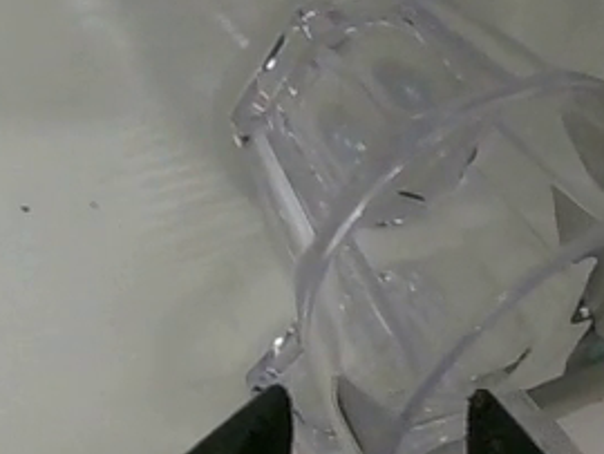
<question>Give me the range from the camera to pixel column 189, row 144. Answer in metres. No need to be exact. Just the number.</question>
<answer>0.18</answer>
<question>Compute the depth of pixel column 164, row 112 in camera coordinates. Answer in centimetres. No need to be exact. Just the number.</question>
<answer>18</answer>
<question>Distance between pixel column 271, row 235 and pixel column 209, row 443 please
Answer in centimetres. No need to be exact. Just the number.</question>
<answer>9</answer>
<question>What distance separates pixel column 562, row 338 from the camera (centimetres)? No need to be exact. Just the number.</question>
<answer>29</answer>
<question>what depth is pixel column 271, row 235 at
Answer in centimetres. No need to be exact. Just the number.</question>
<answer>21</answer>
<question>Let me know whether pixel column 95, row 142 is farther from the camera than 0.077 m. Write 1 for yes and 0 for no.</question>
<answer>1</answer>
